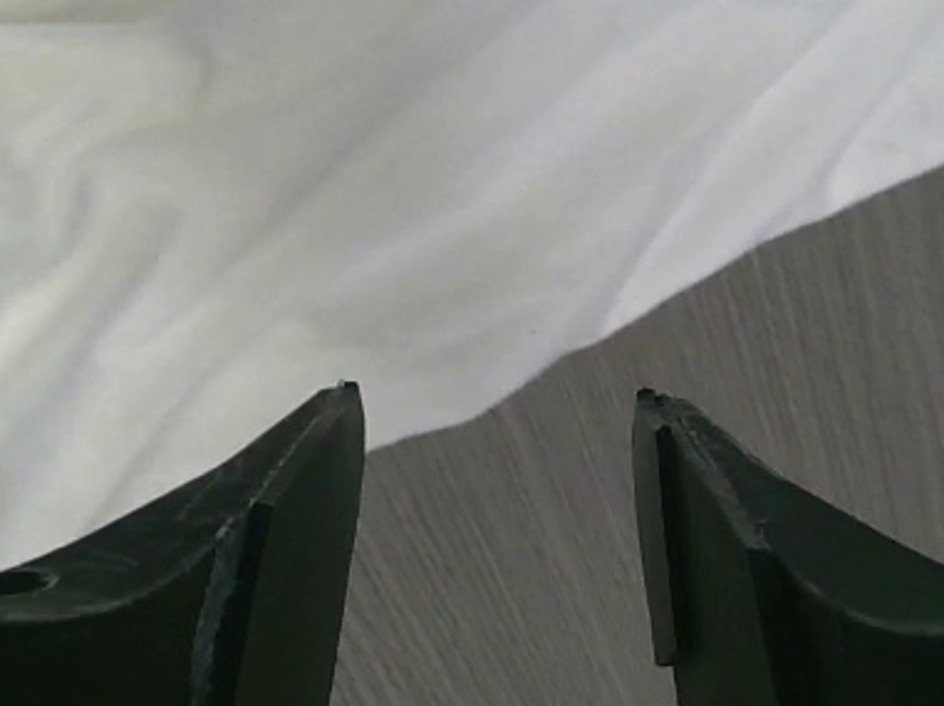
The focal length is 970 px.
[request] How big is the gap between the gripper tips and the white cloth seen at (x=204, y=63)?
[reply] 4.2 in
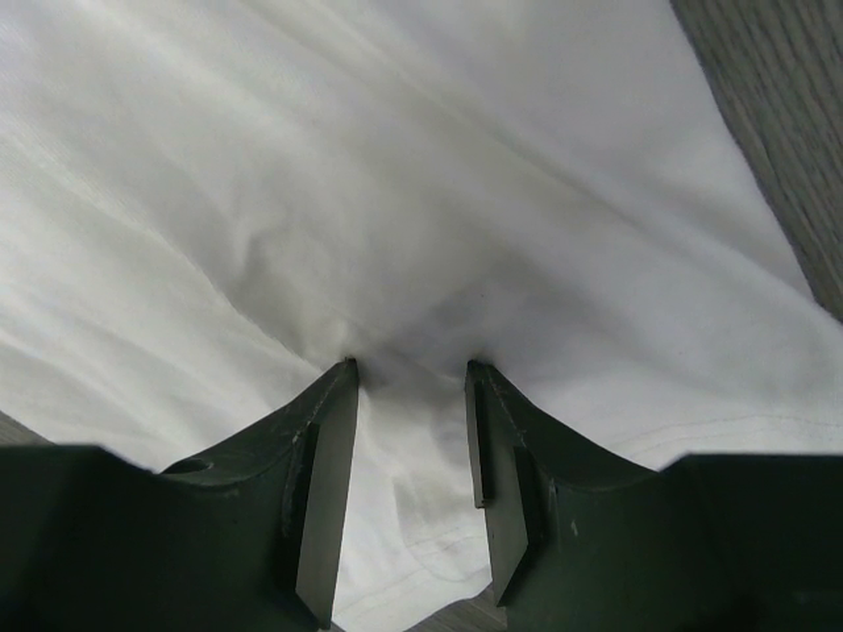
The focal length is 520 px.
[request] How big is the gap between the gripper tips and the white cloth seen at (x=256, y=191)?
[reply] 2.6 in
